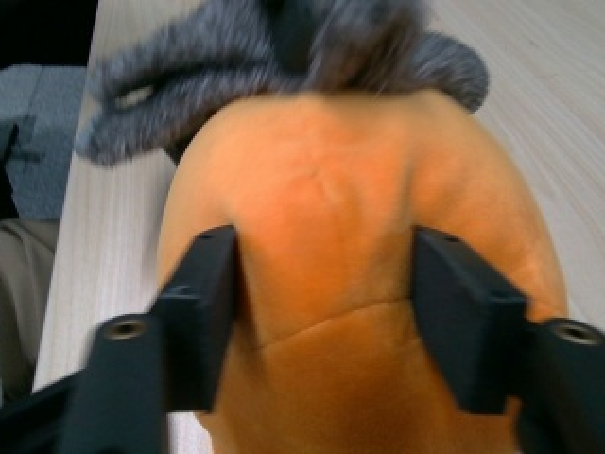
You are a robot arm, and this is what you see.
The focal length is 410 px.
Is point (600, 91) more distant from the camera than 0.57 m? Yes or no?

No

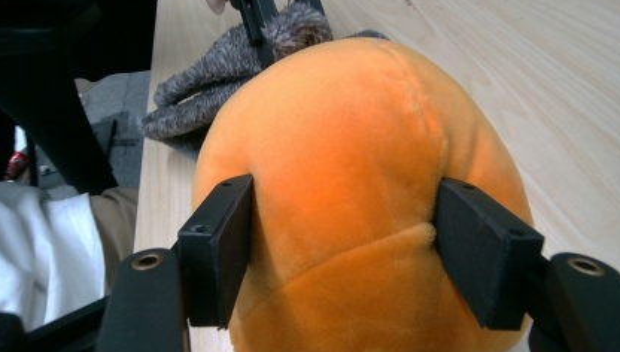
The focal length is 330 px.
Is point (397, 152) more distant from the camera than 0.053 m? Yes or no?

Yes

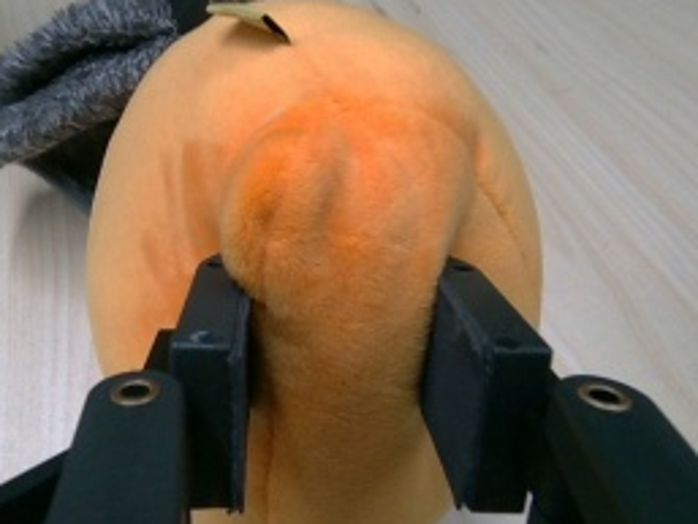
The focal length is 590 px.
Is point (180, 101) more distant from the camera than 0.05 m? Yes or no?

Yes

